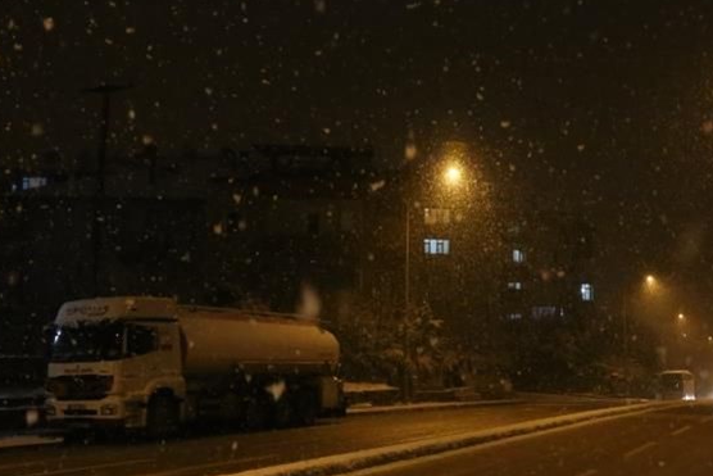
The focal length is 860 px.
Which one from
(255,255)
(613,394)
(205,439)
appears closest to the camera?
(205,439)

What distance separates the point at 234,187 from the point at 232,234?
10.7 feet

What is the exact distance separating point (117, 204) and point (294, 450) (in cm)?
4691

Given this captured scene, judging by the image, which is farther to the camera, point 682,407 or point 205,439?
point 682,407

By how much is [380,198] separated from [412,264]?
18.1ft

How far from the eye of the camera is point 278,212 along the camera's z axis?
58.5 m

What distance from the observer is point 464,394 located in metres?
48.7

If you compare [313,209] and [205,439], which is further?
[313,209]

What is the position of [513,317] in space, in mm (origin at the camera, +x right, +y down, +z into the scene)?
(13366, 6756, 72245)

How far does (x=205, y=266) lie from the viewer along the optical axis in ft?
192

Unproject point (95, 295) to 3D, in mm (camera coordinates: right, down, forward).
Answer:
(-8337, 1903, 28584)

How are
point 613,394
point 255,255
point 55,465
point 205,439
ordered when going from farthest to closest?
1. point 613,394
2. point 255,255
3. point 205,439
4. point 55,465

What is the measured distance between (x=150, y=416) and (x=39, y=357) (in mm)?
11979

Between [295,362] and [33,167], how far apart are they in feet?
146

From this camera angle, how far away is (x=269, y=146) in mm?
70112

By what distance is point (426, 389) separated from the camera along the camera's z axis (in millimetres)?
49188

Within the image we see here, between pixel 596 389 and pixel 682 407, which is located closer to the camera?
pixel 682 407

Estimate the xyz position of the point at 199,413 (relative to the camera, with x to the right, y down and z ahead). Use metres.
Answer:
(-4.29, 4.84, 23.84)

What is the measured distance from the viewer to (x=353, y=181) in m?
60.1

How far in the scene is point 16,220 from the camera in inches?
2196

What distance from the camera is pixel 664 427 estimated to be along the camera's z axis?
2541 cm

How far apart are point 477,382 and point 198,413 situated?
118 ft

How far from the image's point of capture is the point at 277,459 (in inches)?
647
